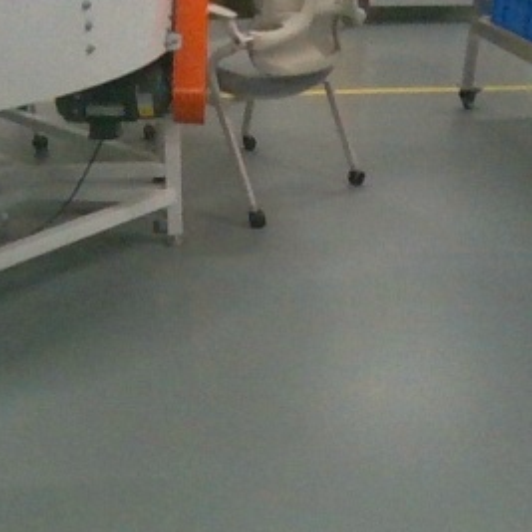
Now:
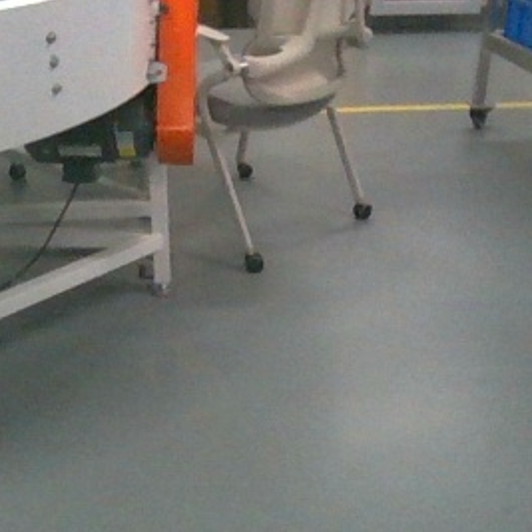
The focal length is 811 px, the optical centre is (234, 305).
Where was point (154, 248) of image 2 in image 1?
[168, 201]
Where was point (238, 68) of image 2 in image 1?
[244, 42]
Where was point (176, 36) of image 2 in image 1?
[190, 10]
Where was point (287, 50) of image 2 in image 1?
[288, 26]
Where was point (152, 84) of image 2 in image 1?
[169, 51]
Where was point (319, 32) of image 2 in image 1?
[317, 10]
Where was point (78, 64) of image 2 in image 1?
[108, 29]
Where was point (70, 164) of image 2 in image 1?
[96, 122]
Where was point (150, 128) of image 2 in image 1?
[167, 91]
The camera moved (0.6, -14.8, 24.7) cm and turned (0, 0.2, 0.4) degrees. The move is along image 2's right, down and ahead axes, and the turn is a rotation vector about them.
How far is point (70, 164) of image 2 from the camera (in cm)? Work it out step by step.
Same point in image 1: (96, 122)
Lens distortion: small
With the camera's turn undone = (96, 122) rotated by (0, -0.2, -0.4) degrees = (92, 123)
Disparity in y = 123 - 164 = -41 px
Pixels from centre = 123 - 305 = -182 px
Depth = (focal length * move down - pixels from centre * move ahead) / disparity = (811 * (-14.8) - (-182) * 24.7) / (-41) = (-12002.8 - (-4495.4)) / (-41) = -7507.4 / (-41) = 183.1 cm
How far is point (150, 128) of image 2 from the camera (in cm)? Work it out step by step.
Same point in image 1: (167, 91)
Lens distortion: small
With the camera's turn undone = (167, 91) rotated by (0, -0.2, -0.4) degrees = (163, 91)
Disparity in y = 91 - 128 = -37 px
Pixels from centre = 91 - 305 = -214 px
Depth = (focal length * move down - pixels from centre * move ahead) / disparity = (811 * (-14.8) - (-214) * 24.7) / (-37) = (-12002.8 - (-5285.8)) / (-37) = -6717 / (-37) = 181.5 cm
